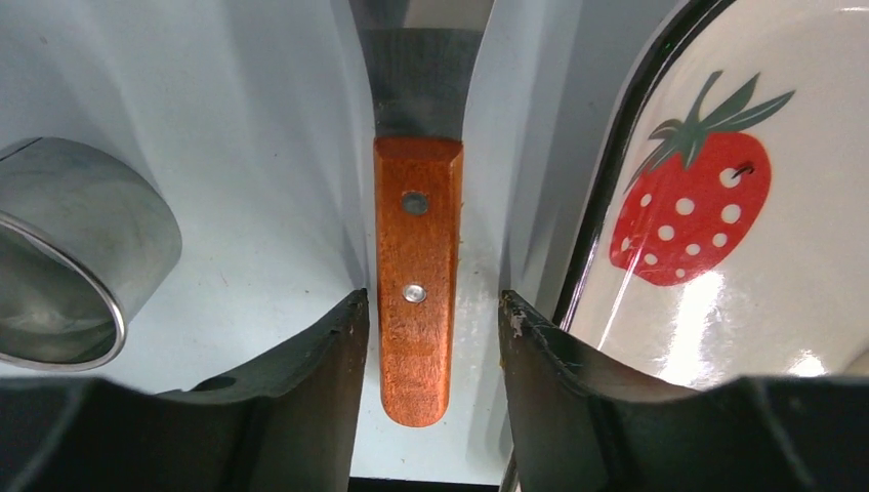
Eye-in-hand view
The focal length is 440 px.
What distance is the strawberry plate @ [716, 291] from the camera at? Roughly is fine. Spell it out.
Fourteen centimetres
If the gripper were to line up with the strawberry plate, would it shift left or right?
Right
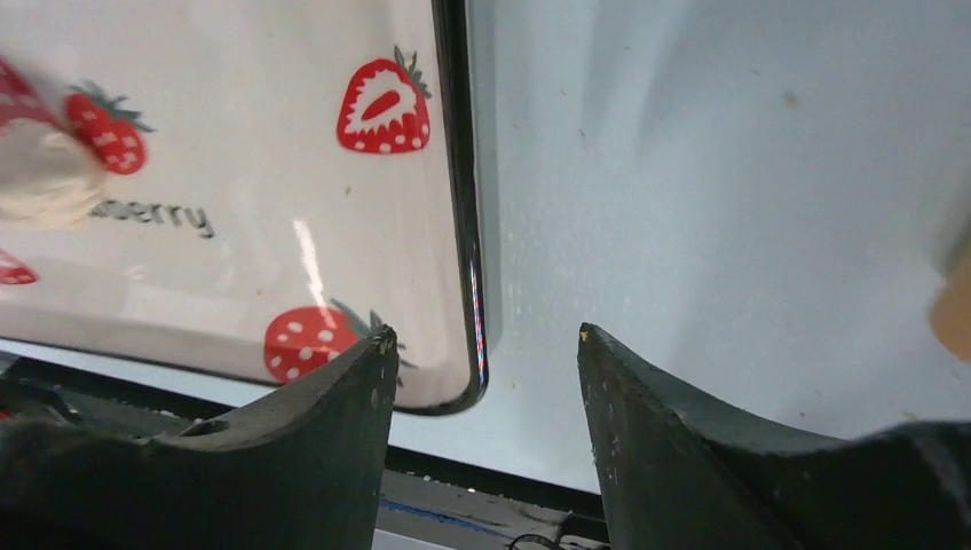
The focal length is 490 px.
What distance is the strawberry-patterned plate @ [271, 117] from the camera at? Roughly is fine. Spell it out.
Seventeen centimetres
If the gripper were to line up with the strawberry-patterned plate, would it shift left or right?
Left
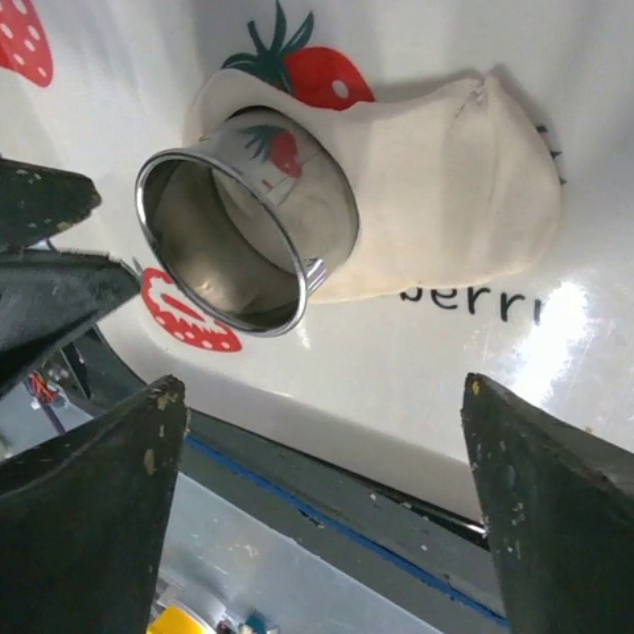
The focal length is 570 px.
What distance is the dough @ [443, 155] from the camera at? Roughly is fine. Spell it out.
Fourteen centimetres
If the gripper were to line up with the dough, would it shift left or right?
Right
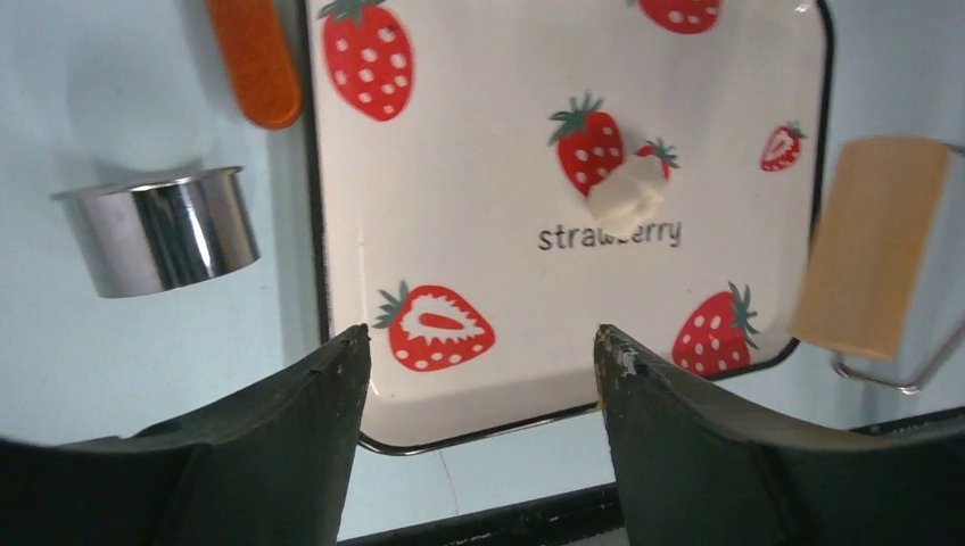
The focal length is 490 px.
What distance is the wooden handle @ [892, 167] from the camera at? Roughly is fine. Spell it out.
Twenty-one centimetres
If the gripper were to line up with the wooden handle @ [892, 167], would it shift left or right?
Right
